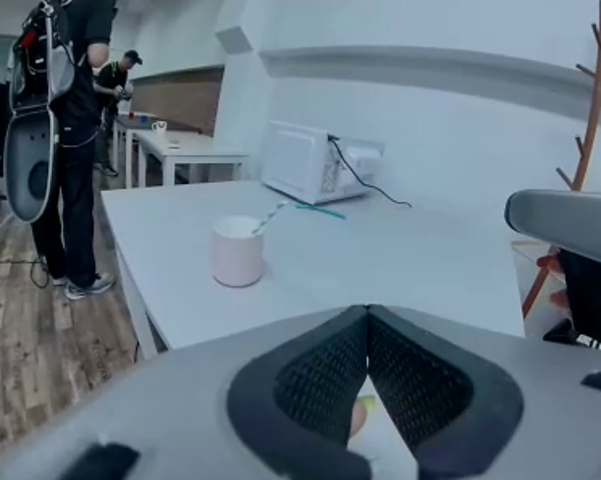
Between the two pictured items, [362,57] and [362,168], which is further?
[362,57]

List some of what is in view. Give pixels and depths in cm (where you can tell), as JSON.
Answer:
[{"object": "cup", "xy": [236, 252], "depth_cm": 37.8}, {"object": "thin pale straw", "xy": [268, 218]}, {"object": "wooden coat stand", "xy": [596, 101]}]

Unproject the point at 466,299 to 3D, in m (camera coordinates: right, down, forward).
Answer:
(0.317, 0.134, 0.415)

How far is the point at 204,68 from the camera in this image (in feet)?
7.202

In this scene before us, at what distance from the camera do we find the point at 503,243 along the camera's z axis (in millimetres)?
716

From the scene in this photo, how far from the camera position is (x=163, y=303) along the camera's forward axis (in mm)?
351

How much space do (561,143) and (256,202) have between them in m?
1.244

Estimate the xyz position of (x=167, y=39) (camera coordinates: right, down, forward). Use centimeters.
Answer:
(-215.8, -274.4, 277.1)

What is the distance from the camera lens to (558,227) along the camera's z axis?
78 millimetres

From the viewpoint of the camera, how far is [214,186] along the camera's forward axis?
2.776 ft

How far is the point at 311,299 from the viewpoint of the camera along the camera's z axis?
1.314 ft

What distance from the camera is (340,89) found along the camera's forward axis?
1.245 m

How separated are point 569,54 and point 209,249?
1369 mm

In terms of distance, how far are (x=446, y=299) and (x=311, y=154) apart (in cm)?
56.1

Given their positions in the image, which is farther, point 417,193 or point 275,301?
point 417,193

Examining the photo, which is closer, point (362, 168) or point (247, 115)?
point (362, 168)

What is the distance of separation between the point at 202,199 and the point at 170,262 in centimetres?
33.3

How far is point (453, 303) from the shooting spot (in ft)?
1.338
